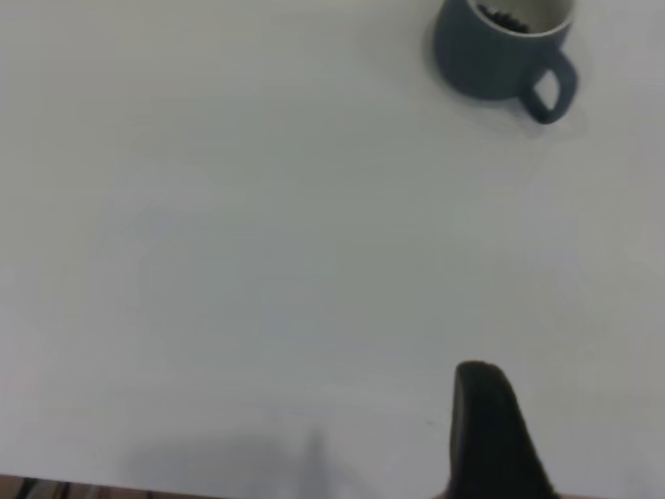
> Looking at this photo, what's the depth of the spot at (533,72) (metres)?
0.524 metres
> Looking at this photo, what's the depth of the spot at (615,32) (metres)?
0.594 metres
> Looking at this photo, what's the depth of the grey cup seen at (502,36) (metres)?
0.484 metres
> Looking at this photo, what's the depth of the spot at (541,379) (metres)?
0.498 metres
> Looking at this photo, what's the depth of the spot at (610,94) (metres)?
0.575 metres
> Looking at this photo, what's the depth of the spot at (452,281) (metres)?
0.513 metres
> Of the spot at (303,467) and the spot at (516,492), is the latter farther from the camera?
no
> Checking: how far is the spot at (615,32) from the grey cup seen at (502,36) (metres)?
0.168 metres
